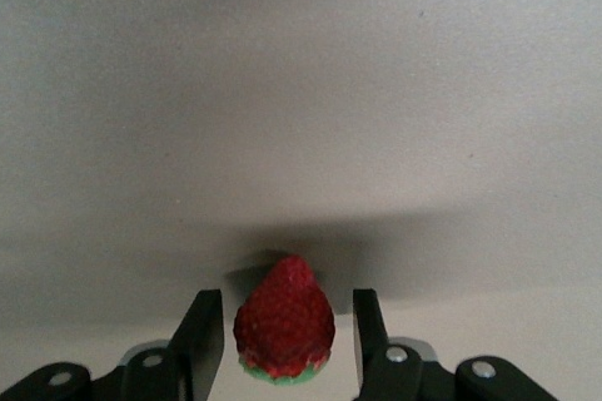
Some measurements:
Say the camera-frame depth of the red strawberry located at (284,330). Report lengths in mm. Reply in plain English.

Looking through the camera, the red strawberry located at (284,330) is about 143 mm away.

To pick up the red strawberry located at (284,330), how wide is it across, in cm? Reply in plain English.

The red strawberry located at (284,330) is approximately 3.1 cm in width.

